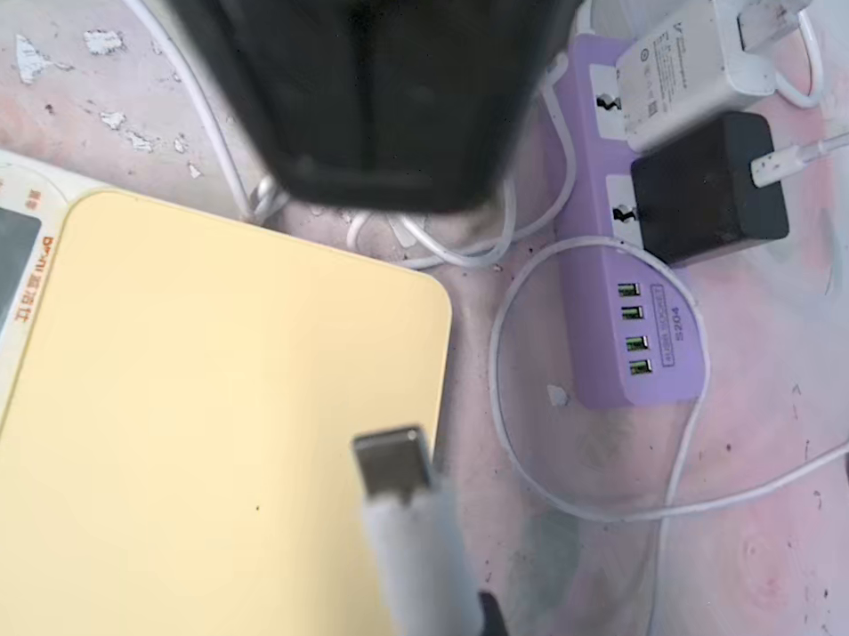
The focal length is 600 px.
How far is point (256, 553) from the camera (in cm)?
18.3
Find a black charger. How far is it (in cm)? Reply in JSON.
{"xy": [711, 188], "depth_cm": 23.6}
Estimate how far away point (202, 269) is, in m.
0.192
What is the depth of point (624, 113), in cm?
27.6
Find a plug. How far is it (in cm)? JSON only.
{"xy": [391, 459], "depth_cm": 8.4}
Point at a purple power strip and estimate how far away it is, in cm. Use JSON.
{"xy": [631, 317], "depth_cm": 26.6}
